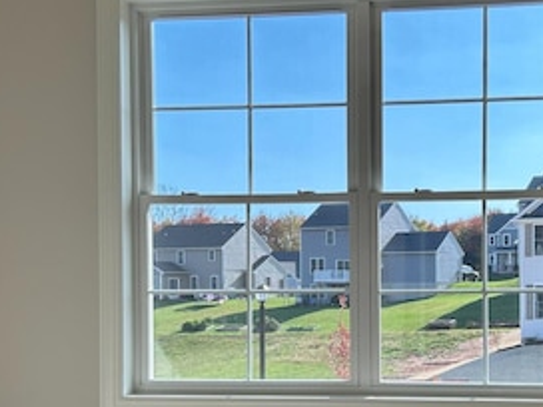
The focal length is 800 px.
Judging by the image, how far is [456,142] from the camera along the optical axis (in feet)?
10.3

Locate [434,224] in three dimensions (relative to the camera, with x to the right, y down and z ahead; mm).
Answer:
(648, 84, 3151)

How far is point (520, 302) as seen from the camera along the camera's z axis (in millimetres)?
3051

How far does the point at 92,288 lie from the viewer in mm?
3281

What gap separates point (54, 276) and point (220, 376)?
0.78 meters

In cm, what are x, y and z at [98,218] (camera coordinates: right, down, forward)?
(-68, 7, 329)

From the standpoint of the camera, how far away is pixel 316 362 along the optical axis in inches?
127

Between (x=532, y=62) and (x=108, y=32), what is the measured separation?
167cm

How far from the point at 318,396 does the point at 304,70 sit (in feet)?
4.31

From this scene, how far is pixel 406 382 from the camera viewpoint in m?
3.12

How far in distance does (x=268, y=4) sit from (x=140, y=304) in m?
1.33

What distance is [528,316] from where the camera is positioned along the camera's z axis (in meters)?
3.04

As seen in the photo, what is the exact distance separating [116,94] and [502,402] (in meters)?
1.93

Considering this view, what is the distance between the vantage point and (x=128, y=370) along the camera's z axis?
10.8 ft

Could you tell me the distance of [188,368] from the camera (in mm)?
3330

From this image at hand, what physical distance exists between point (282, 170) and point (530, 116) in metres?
1.00

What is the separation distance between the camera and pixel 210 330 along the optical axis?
3.34 m

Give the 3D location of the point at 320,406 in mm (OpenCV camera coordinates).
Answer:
(190, 789, 3061)
